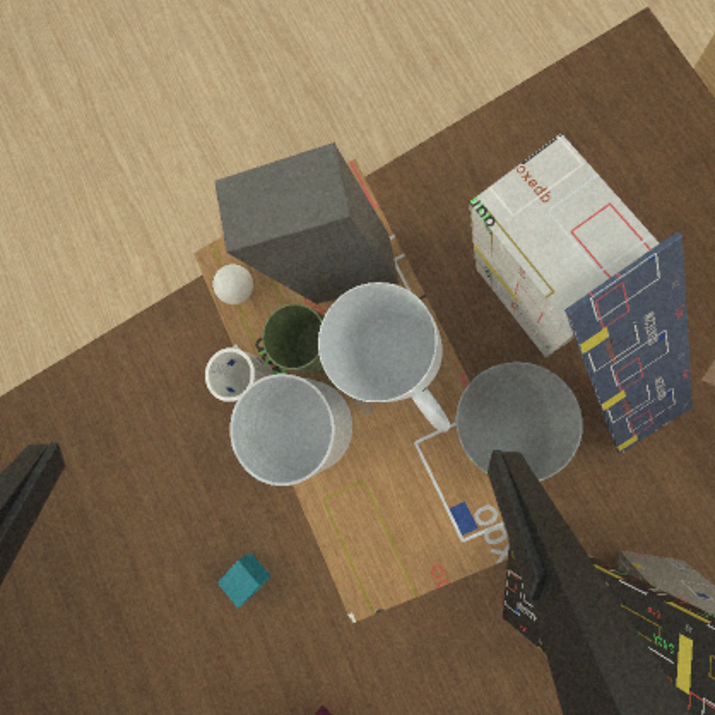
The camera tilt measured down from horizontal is 76 deg.
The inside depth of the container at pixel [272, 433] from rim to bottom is 8 centimeters.
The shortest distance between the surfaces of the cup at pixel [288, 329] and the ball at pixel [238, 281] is 6 centimeters.
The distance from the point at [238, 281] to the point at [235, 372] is 10 centimeters.
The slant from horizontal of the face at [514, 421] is 0 deg.
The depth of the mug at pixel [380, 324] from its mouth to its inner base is 12 centimeters.
